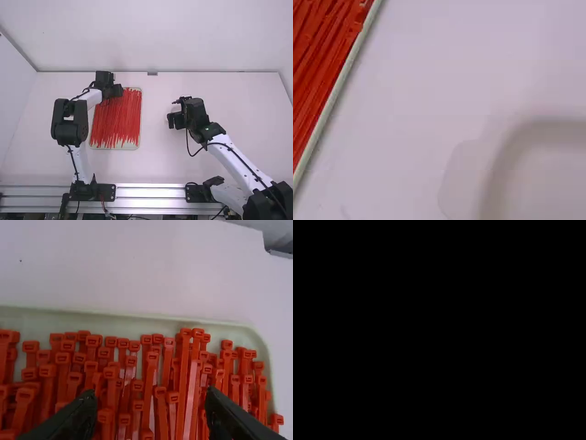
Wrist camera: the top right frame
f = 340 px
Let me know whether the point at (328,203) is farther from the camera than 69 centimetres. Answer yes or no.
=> no
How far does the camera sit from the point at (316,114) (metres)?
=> 0.314 metres
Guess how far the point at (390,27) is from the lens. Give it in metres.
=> 0.350 metres
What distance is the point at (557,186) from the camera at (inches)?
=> 9.9 inches
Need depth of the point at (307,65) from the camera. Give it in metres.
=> 0.338 metres
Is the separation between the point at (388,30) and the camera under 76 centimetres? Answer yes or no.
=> yes
